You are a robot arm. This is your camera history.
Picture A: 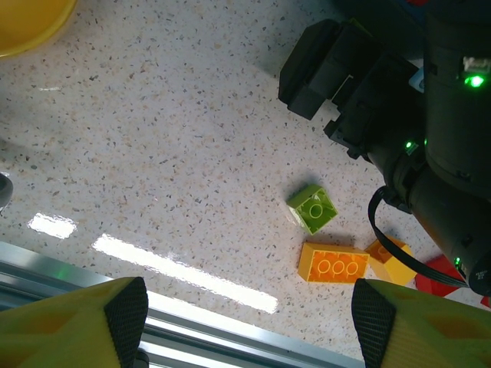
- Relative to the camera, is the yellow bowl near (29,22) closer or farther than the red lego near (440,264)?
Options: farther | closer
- closer
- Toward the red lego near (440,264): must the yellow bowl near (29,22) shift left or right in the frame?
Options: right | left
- right
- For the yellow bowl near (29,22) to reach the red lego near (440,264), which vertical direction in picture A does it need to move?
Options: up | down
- down
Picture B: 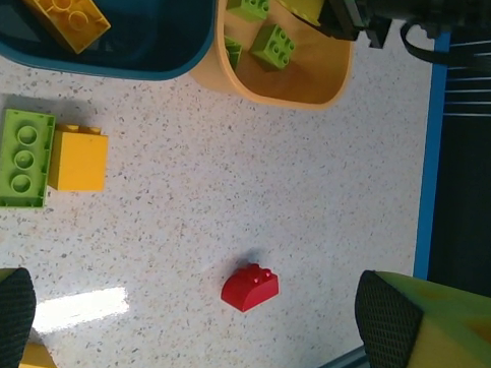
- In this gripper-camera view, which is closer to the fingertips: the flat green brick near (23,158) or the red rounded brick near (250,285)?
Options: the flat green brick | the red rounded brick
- the flat green brick
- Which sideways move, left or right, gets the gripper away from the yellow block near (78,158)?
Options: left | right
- right
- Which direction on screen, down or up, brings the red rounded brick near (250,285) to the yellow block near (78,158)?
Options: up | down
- up
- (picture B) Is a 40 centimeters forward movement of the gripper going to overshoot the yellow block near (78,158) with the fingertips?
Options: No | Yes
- Yes
